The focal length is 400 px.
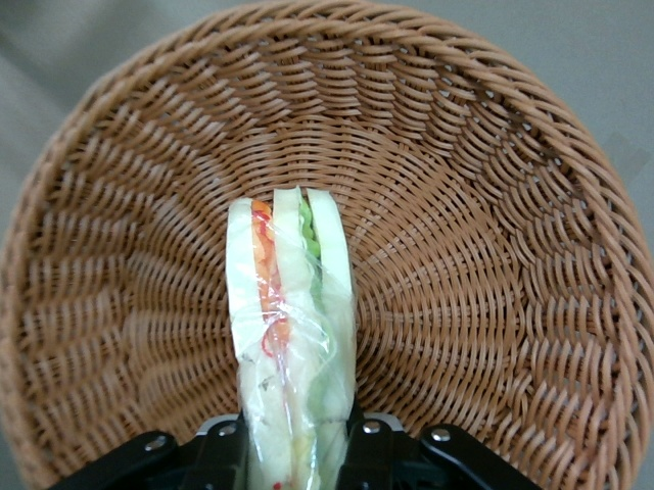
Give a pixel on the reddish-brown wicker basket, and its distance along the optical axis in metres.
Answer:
(480,254), 0.207 metres

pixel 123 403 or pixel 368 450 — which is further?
pixel 123 403

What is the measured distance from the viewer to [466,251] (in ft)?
0.677

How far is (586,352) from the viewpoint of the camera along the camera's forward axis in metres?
0.173

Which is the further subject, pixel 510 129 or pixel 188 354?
pixel 188 354

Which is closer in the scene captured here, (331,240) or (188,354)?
(331,240)

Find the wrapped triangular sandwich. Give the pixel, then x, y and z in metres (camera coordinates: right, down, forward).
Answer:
[291,337], at (-0.013, 0.028, 0.130)

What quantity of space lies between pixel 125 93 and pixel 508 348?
0.224 meters

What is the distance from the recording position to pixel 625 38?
0.213 m

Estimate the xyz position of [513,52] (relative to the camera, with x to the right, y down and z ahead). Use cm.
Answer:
(10.2, -11.0, 21.8)

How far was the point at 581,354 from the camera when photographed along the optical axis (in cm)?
17.5

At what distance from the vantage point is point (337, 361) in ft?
0.432

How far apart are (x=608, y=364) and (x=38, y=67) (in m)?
0.345

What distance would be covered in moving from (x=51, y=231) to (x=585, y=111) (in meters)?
0.283

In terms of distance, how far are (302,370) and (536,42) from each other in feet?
0.710

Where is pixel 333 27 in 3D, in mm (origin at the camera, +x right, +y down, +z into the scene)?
(1, -94, 166)

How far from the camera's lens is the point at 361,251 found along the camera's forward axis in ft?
0.695

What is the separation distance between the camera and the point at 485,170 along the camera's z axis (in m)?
0.194

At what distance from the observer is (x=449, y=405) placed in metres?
0.207
